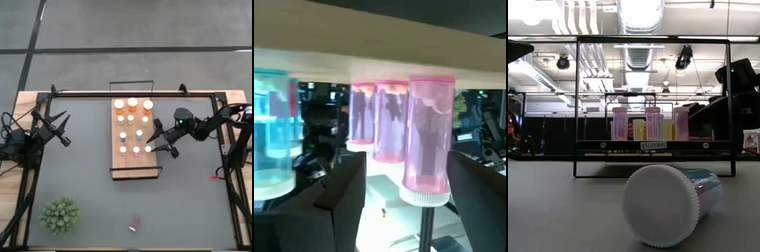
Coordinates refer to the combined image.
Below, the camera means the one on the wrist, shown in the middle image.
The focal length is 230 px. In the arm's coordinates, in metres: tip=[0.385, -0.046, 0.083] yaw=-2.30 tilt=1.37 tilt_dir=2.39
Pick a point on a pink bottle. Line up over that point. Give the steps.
Pink bottle: at (428, 133)
Going straight down, the gripper lands at: (412, 163)
Gap right in the picture: about 0.006 m
Gap up in the picture: about -0.004 m
Picture right, in the arm's axes = (cos(yaw), sin(yaw)) = (cos(-2.30), sin(-2.30)) = (-0.666, -0.746)
Picture up, in the arm's axes = (-sin(yaw), cos(yaw)) = (0.746, -0.666)
Move = gap right * picture right + gap up * picture up = 0.006 * (-0.666, -0.746) + (-0.004) * (0.746, -0.666) = (-0.007, -0.002) m
New position = tip + move = (0.385, -0.046) + (-0.007, -0.002) = (0.378, -0.048) m
Length of the move = sqrt((-0.007)^2 + (-0.002)^2) = 0.007 m
Lined up before the move (within 0.02 m)? 0.007 < 0.02, so yes
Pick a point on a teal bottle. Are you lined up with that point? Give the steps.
Teal bottle: at (266, 129)
Going straight down, the gripper lands at: (412, 163)
Gap right in the picture: about -0.071 m
Gap up in the picture: about -0.002 m
Picture right, in the arm's axes = (cos(yaw), sin(yaw)) = (cos(-2.30), sin(-2.30)) = (-0.666, -0.746)
Picture up, in the arm's axes = (-sin(yaw), cos(yaw)) = (0.746, -0.666)
Move = gap right * picture right + gap up * picture up = -0.071 * (-0.666, -0.746) + (-0.002) * (0.746, -0.666) = (0.046, 0.054) m
New position = tip + move = (0.385, -0.046) + (0.046, 0.054) = (0.431, 0.008) m
Length of the move = sqrt(0.046^2 + 0.054^2) = 0.071 m
Lined up (within 0.02 m)? 0.071 >= 0.02, so no
